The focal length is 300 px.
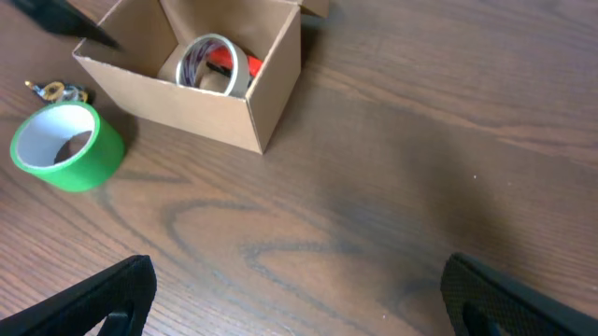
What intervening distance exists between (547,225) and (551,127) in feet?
0.42

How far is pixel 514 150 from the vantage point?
34.2cm

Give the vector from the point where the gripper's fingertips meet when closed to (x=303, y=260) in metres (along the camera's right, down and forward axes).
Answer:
(0.007, 0.057, 0.201)

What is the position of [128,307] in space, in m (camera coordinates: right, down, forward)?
(-0.046, 0.039, 0.083)

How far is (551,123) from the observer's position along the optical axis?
35.6cm

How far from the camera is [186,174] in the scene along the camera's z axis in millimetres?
342

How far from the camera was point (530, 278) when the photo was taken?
0.922 ft

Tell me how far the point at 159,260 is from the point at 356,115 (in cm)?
27.1

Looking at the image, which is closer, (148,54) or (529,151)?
(529,151)

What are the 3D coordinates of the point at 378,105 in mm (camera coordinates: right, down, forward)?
(103, -77, 376)

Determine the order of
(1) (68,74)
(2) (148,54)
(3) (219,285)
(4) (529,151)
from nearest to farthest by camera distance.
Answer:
(3) (219,285) < (4) (529,151) < (2) (148,54) < (1) (68,74)

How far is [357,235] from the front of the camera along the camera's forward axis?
0.30 m

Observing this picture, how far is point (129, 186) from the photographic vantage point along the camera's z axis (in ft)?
1.11

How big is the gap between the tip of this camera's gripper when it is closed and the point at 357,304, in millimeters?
211

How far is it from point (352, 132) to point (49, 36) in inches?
18.72

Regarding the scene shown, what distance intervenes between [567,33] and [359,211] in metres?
0.41

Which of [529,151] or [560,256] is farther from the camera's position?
[529,151]

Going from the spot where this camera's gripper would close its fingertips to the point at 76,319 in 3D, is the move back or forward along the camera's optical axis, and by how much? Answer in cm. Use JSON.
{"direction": "back", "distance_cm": 3.1}

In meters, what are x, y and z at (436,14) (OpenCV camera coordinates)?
(0.210, -0.227, 0.448)

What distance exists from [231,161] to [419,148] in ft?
0.71

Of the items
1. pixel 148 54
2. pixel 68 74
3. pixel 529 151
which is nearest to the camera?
pixel 529 151

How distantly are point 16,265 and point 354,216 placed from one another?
0.35 metres

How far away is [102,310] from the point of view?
2.84 inches

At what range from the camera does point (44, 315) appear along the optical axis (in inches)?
2.30

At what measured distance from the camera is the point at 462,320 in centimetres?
8.4

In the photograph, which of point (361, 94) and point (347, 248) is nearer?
point (347, 248)

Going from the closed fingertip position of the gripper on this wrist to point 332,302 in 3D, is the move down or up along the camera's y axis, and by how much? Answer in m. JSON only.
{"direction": "down", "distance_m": 0.091}
